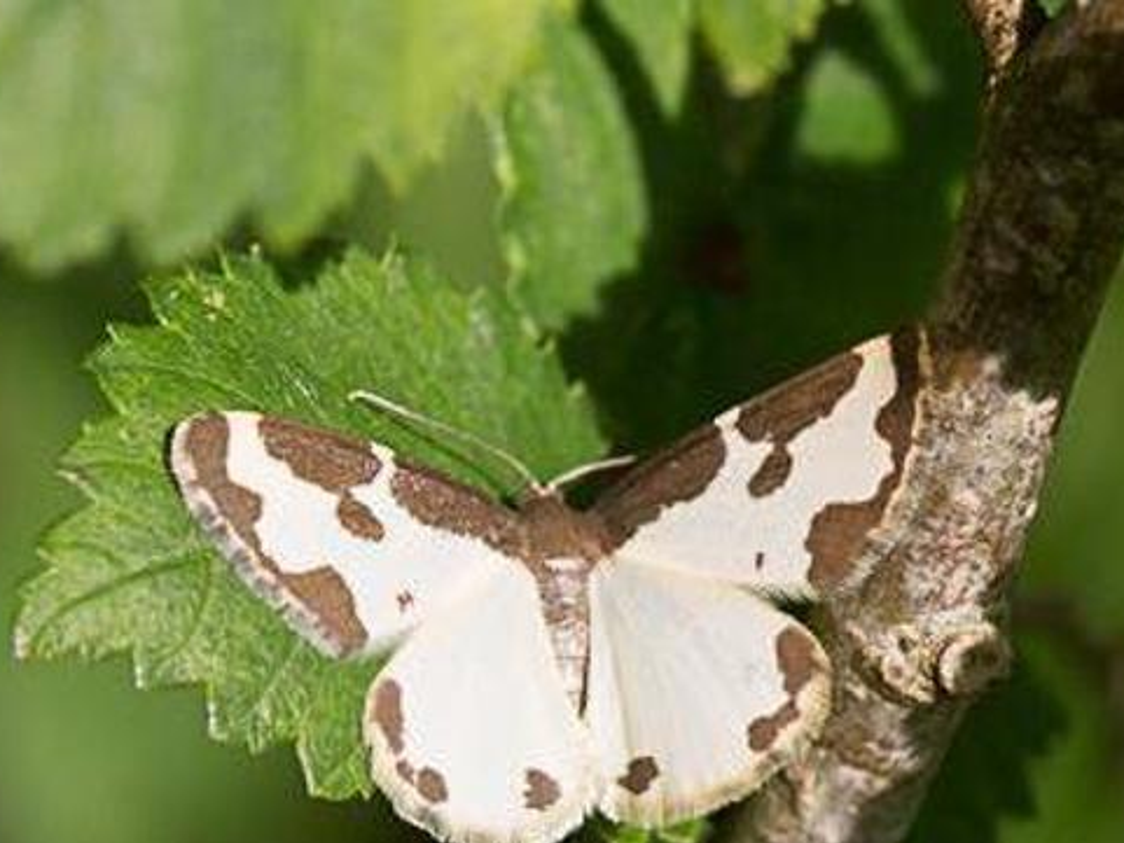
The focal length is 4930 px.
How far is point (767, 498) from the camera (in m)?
0.172
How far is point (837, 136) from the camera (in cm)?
20.7
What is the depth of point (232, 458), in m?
0.168
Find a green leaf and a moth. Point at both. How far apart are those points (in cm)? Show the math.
Green leaf: pixel (302, 379), depth ≈ 17.6 cm
Moth: pixel (569, 601), depth ≈ 17.5 cm
Gap across the image ≈ 1.2 cm
Depth gap = 17.6 - 17.5 = 0.1 cm
Distance = √(gap across the image² + depth gap²) = √(1.2² + 0.1²) = 1.2 cm
